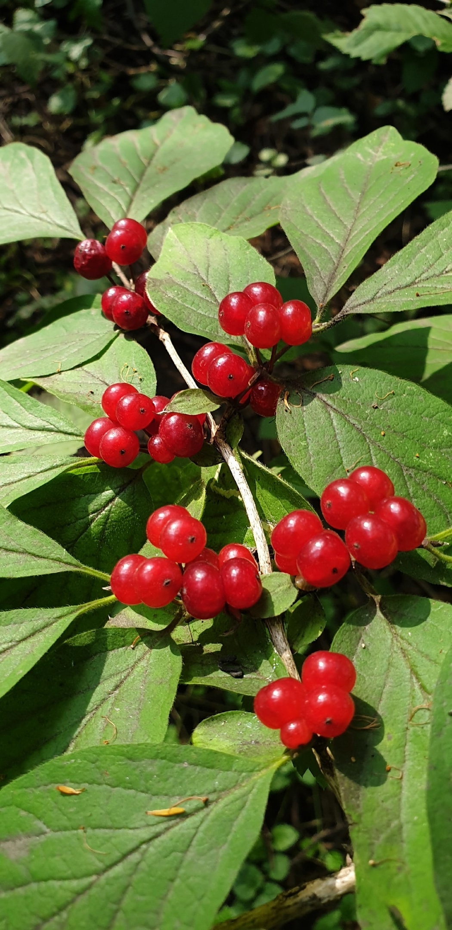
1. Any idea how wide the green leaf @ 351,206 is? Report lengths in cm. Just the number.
3.3
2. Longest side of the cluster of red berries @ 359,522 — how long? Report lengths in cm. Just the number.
2.2
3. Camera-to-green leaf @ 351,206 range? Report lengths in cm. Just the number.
17.4
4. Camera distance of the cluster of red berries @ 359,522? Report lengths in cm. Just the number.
12.6
